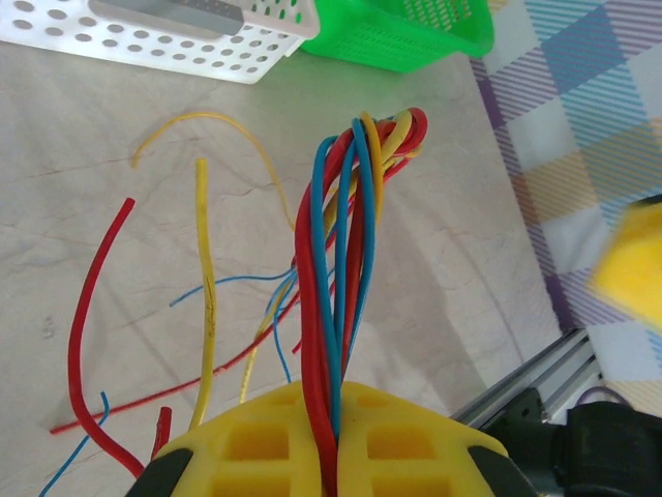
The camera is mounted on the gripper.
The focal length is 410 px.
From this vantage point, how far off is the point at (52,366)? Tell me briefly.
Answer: The estimated depth of the point at (52,366) from the camera is 213 mm.
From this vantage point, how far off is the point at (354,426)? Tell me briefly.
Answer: The estimated depth of the point at (354,426) from the camera is 70 mm.
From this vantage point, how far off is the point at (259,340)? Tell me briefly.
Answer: The estimated depth of the point at (259,340) from the camera is 282 mm.
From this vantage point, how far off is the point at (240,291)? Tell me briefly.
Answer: The estimated depth of the point at (240,291) from the camera is 290 mm.
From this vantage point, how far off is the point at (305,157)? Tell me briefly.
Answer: The estimated depth of the point at (305,157) from the camera is 362 mm.
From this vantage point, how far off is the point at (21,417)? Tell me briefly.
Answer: The estimated depth of the point at (21,417) from the camera is 200 mm.
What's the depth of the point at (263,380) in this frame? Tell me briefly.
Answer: The z-distance from the camera to the point at (263,380) is 284 mm.
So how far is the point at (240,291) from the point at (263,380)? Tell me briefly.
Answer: The real-world distance between the point at (240,291) and the point at (263,380) is approximately 64 mm.
